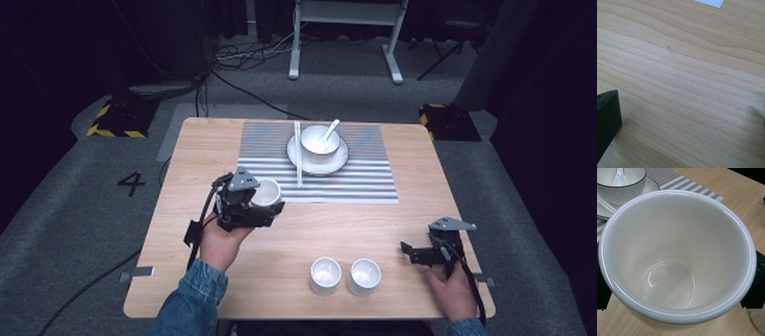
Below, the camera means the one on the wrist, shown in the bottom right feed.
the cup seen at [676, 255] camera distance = 12.9 cm
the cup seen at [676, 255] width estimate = 7.8 cm
